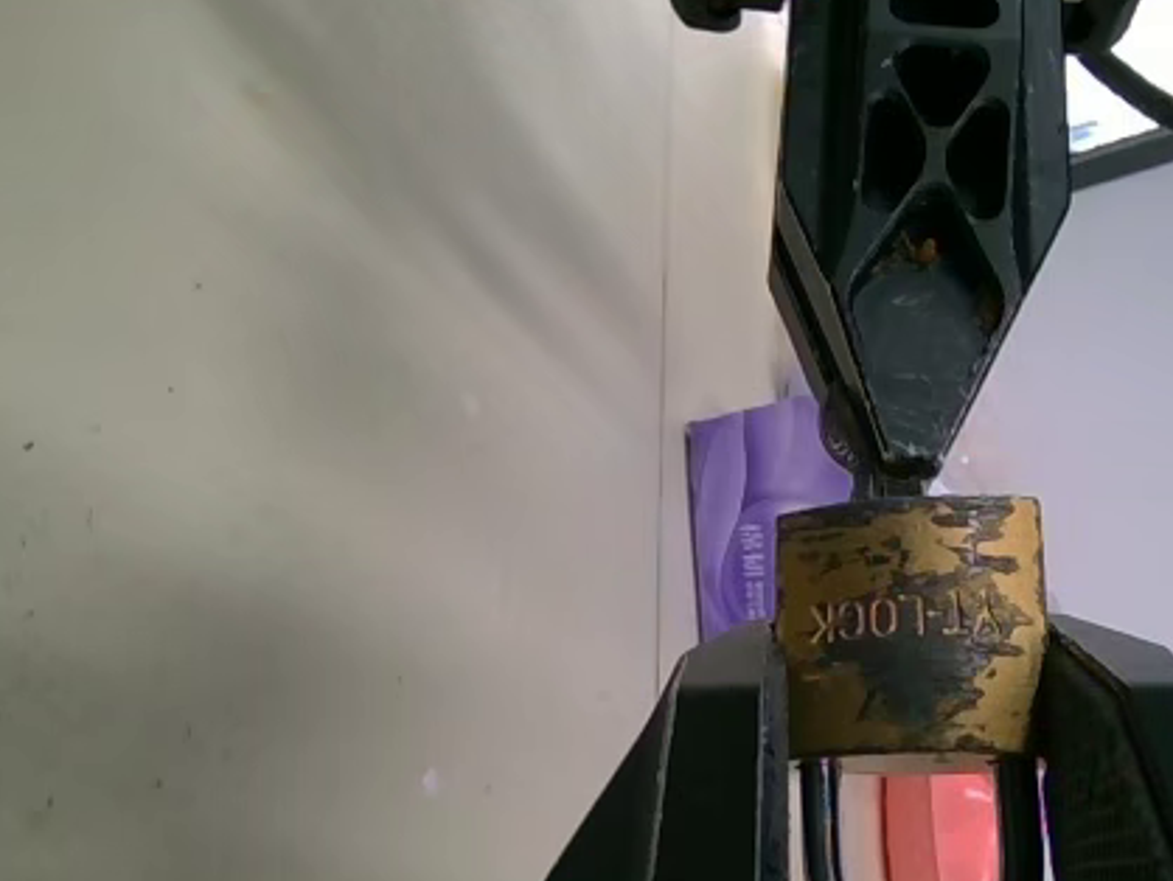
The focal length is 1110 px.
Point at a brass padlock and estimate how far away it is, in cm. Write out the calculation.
Position in the image: (913, 629)
Edges: (775, 628), (1048, 628)
Size in the image = 1048 - 775 = 273 px
Physical size: about 2.4 cm
Distance = focal length * physical size / size in the image = 1110 * 2.4 / 273 = 9.8 cm
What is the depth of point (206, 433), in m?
0.162
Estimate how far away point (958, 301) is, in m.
0.105
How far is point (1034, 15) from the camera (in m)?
0.109
